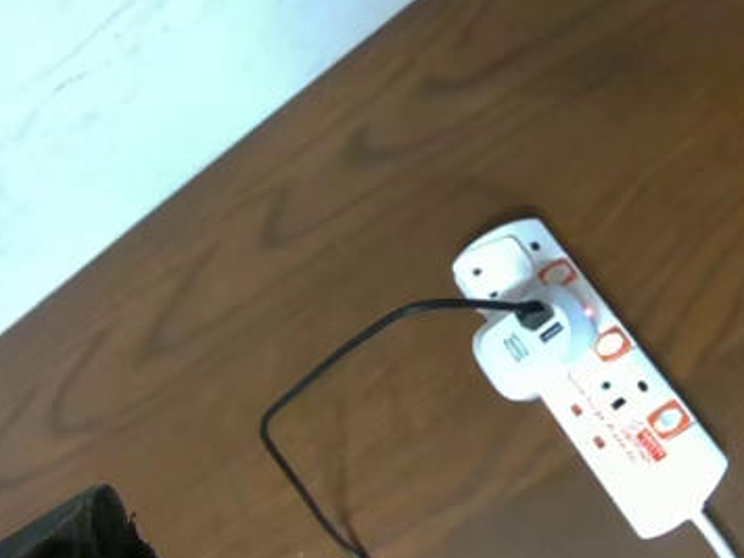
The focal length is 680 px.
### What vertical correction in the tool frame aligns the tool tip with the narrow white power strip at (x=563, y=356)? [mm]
134 mm down.

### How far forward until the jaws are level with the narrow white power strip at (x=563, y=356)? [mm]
267 mm.

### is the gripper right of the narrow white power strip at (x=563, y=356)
No.

